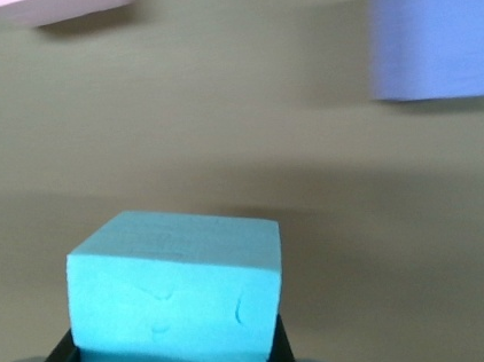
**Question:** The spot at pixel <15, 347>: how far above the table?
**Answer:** 0.000 m

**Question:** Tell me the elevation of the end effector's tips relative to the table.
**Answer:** 0.132 m

